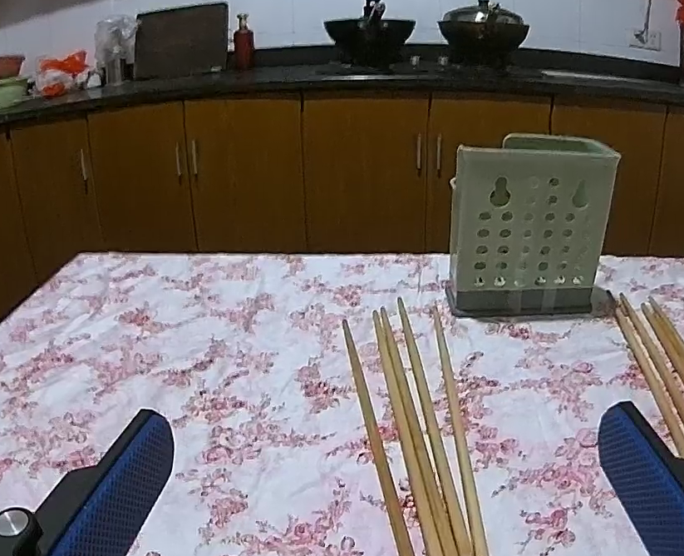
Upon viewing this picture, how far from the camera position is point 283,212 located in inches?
62.57

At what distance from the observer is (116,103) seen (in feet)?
4.864

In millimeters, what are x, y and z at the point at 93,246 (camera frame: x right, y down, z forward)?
(-899, -106, 1696)

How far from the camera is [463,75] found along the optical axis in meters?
1.413

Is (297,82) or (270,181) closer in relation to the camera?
(297,82)

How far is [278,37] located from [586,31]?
125.0cm

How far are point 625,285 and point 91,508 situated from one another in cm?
50.3

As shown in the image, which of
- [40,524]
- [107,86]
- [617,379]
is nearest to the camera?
[40,524]

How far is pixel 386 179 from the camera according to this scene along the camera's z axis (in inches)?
59.85

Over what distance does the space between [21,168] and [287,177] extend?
1.029 metres

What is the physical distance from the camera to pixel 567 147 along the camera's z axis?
39.6 centimetres

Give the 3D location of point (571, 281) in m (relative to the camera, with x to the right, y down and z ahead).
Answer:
(0.193, 0.004, 0.403)

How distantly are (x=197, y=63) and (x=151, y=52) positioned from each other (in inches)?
8.50

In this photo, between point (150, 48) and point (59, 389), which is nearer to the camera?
point (59, 389)

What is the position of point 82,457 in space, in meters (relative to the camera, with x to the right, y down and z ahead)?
(-0.160, 0.109, 0.272)

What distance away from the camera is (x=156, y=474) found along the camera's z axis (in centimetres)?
10.5

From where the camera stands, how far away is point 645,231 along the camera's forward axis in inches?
59.50

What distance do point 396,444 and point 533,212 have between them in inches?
8.19

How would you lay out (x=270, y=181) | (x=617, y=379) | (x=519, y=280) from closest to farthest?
1. (x=617, y=379)
2. (x=519, y=280)
3. (x=270, y=181)

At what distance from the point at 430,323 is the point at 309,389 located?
12.5 cm

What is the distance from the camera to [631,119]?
1.363 m

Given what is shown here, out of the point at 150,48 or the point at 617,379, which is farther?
the point at 150,48

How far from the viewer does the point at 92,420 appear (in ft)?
0.996
